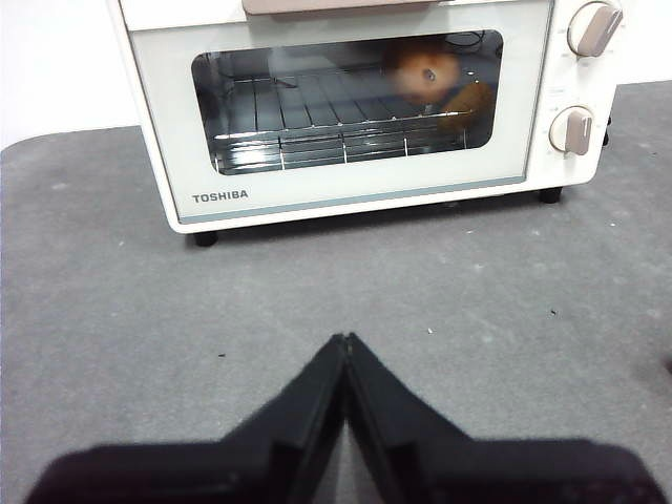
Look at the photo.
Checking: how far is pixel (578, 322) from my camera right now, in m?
roughly 0.308 metres

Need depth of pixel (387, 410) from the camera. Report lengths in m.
roughly 0.088 metres

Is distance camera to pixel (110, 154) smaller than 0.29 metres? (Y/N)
N

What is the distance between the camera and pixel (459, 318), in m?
roughly 0.316 metres

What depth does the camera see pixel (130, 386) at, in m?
roughly 0.282 metres

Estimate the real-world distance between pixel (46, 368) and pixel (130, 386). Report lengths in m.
roughly 0.062 metres

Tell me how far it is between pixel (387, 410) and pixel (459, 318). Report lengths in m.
roughly 0.239 metres

